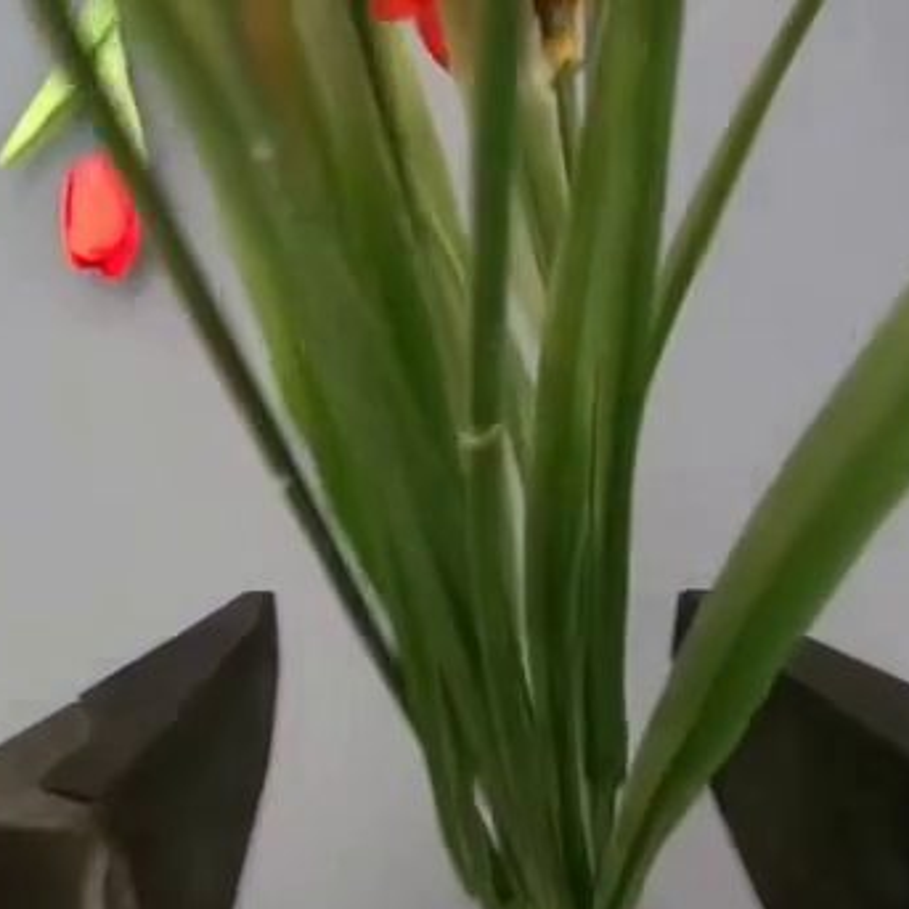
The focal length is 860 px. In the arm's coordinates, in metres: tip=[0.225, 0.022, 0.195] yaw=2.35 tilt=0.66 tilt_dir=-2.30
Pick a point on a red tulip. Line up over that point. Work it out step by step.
Red tulip: at (99, 210)
Going straight down, the gripper lands at: (457, 715)
Error right in the image: about -0.136 m
Error up in the image: about 0.189 m
Image right, in the arm's axes = (cos(yaw), sin(yaw)) = (cos(2.35), sin(2.35)) = (-0.703, 0.711)
Image up, in the arm's axes = (-sin(yaw), cos(yaw)) = (-0.711, -0.703)
Move = error right * image right + error up * image up = -0.136 * (-0.703, 0.711) + 0.189 * (-0.711, -0.703) = (-0.039, -0.230) m
New position = tip + move = (0.225, 0.022) + (-0.039, -0.230) = (0.186, -0.208) m
Length of the move = sqrt((-0.039)^2 + (-0.230)^2) = 0.233 m
Lined up before the move (within 0.02 m)? 0.233 >= 0.02, so no
